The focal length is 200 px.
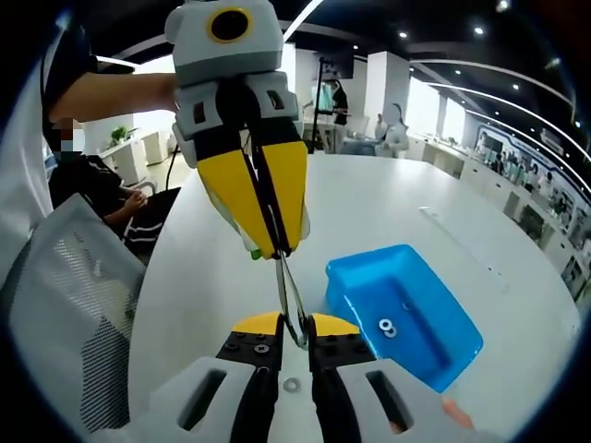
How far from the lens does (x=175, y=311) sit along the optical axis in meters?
0.179

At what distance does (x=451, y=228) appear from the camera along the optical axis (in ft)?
1.169

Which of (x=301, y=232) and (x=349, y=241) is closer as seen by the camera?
(x=301, y=232)

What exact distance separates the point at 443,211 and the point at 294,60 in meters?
4.344

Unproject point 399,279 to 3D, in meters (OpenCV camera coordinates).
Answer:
(0.136, 0.070, 0.229)

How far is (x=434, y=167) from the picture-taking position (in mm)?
863

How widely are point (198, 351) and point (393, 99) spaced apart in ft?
14.800

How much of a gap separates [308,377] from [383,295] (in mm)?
134

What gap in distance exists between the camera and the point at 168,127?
10.202 ft

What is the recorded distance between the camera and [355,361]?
6.1 cm

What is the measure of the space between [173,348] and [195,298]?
0.230ft

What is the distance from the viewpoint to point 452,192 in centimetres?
56.6

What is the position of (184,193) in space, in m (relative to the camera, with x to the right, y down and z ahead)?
(-0.280, -0.082, 0.423)

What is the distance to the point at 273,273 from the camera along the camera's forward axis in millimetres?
244

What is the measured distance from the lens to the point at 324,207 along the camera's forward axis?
393 mm

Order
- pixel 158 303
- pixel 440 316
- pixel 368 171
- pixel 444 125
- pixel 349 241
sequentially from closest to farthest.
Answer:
pixel 440 316 → pixel 158 303 → pixel 349 241 → pixel 368 171 → pixel 444 125

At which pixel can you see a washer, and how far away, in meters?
[291, 384], 0.133 meters

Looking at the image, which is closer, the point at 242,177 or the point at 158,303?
the point at 242,177
